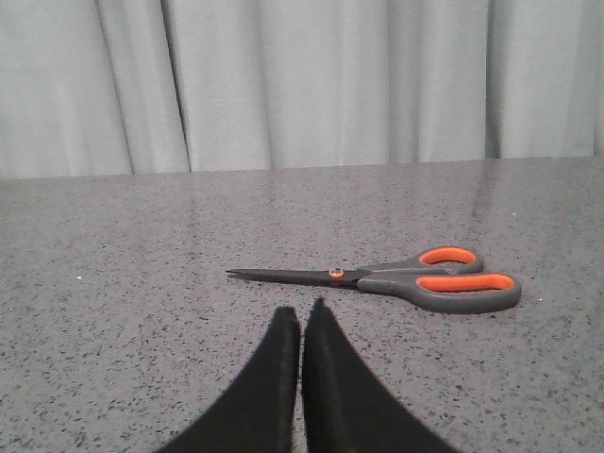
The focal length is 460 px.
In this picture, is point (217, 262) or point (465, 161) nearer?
point (217, 262)

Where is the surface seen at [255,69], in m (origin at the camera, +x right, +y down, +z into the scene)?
(-0.058, -0.170, 0.573)

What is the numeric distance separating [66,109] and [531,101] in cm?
58.6

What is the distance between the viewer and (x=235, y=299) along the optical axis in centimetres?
31.6

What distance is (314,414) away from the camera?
0.286 feet

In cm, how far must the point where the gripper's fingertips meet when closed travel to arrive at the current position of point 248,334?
17.3

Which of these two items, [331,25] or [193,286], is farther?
[331,25]

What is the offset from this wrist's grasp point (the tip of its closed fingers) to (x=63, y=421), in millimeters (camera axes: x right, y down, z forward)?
(-112, 68, 105)

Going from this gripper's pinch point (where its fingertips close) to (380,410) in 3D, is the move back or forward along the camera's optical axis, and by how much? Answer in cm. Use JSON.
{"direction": "back", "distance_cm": 4.4}

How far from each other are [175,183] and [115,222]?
11.9 centimetres

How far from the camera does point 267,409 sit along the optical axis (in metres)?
0.071

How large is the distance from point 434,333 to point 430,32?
42.2 centimetres

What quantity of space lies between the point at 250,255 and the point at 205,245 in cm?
4.5

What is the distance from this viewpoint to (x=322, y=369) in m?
0.084

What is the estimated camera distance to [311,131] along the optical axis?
0.624 m

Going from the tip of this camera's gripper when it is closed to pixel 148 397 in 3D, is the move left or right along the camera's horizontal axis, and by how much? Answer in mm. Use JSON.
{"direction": "left", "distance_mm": 77}

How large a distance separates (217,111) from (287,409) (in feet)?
1.770

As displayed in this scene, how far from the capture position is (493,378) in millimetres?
241

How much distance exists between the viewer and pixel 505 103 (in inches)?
24.65

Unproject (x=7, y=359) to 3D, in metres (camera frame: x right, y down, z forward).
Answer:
(-0.167, 0.085, 0.265)

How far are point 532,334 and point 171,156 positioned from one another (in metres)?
0.462

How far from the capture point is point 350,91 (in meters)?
0.582

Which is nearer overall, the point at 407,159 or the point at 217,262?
the point at 217,262

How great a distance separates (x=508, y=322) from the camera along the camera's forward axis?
287 mm

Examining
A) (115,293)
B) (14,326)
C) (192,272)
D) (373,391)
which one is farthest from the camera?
(192,272)

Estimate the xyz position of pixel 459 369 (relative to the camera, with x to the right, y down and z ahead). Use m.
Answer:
(0.083, 0.086, 0.248)

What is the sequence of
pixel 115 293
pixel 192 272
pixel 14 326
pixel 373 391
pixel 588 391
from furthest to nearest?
pixel 192 272
pixel 115 293
pixel 14 326
pixel 588 391
pixel 373 391
